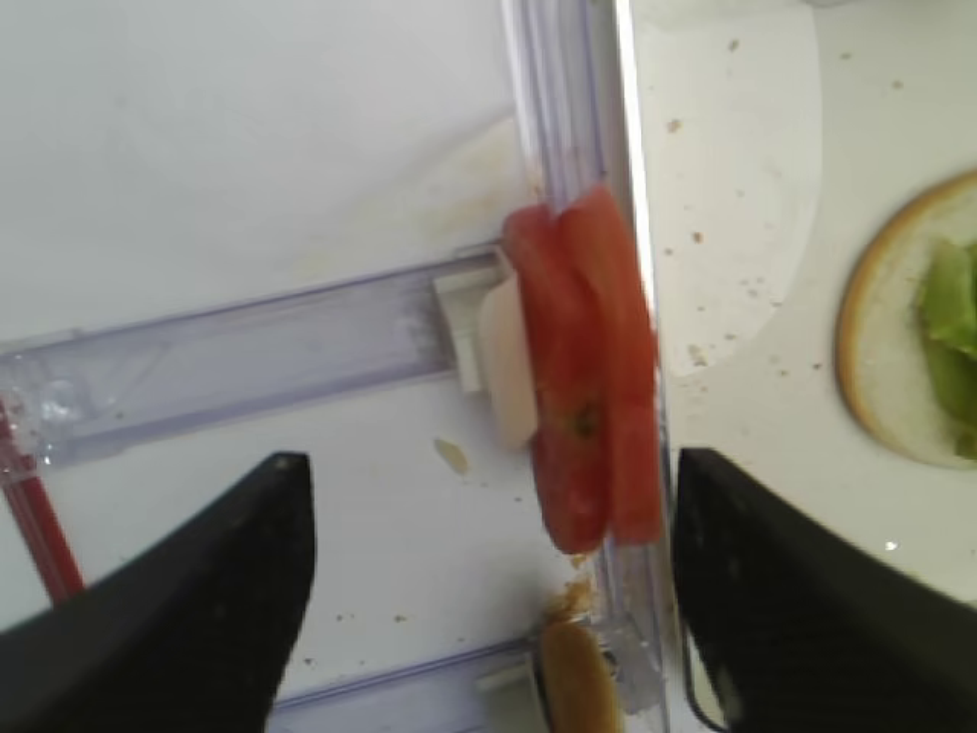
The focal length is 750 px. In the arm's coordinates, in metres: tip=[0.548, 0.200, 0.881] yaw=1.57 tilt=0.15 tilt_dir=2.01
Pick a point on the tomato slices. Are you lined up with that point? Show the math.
Tomato slices: pixel (588, 368)
Where the gripper would land: (457, 371)
Gap right in the picture ≈ 0.028 m
Gap up in the picture ≈ 0.004 m
Picture right, in the arm's axes = (cos(yaw), sin(yaw)) = (cos(1.57), sin(1.57)) = (0.001, 1.000)
Picture up, in the arm's axes = (-sin(yaw), cos(yaw)) = (-1.000, 0.001)
Move = gap right * picture right + gap up * picture up = 0.028 * (0.001, 1.000) + 0.004 * (-1.000, 0.001) = (-0.004, 0.028) m
New position = tip + move = (0.548, 0.200) + (-0.004, 0.028) = (0.544, 0.228) m
Distance to move = sqrt((-0.004)^2 + 0.028^2) = 0.028 m
Lined up (within 0.02 m)? 0.028 >= 0.02, so no
